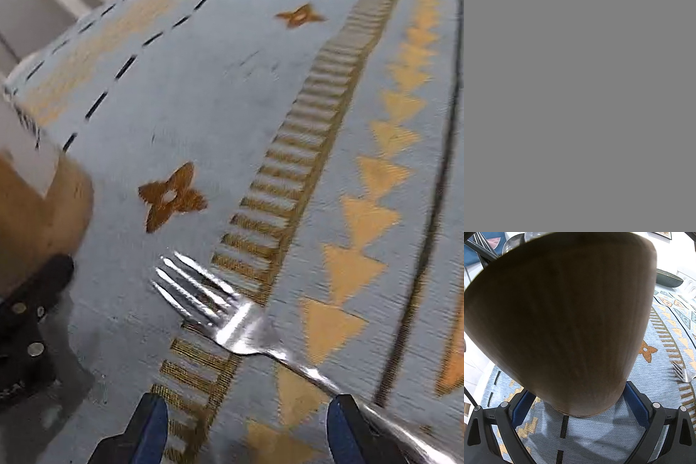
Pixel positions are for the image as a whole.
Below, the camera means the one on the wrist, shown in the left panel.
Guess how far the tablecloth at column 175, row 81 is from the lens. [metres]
0.257
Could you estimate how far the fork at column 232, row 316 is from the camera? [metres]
0.162
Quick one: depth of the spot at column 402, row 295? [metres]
0.149
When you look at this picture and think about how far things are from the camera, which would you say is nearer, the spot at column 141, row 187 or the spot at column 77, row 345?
spot at column 77, row 345
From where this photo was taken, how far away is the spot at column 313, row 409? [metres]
0.135
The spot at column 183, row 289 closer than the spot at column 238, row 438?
nope
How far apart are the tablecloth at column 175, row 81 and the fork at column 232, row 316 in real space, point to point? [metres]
0.176
